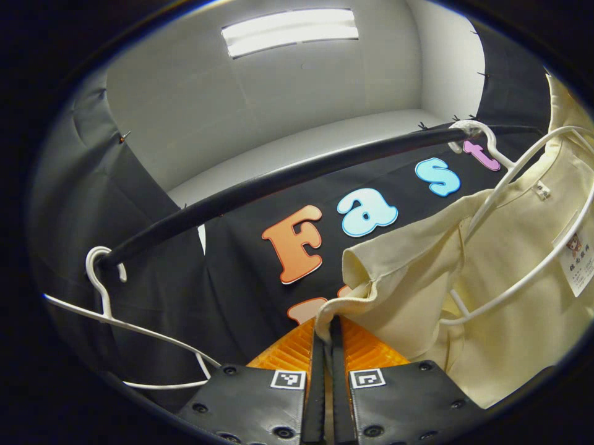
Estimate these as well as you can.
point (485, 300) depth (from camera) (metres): 0.117
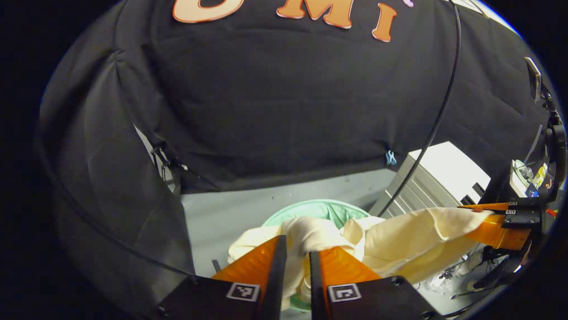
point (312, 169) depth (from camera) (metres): 1.098
